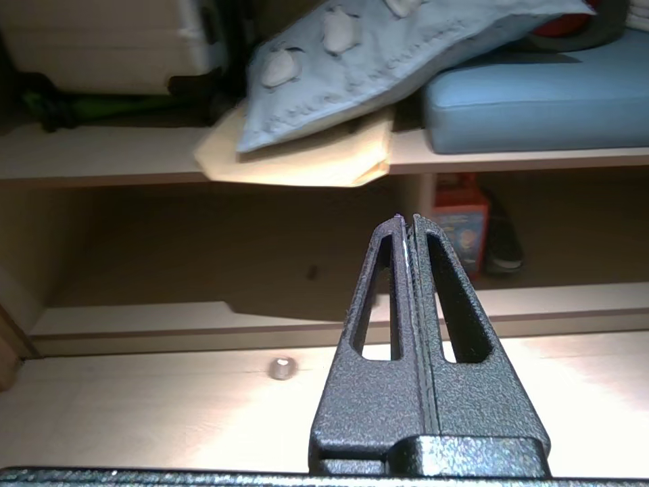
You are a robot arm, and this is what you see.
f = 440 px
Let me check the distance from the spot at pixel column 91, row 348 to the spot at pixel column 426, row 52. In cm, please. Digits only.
86.9
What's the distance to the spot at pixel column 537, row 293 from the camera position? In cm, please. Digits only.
89.6
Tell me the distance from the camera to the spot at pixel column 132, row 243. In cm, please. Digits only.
114.6
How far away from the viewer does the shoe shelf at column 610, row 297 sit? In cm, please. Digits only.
86.5
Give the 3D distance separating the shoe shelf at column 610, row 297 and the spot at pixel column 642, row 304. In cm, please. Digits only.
6.3
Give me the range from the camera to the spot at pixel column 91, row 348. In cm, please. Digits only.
96.0
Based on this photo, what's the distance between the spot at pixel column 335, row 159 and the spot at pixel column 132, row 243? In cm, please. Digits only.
70.0
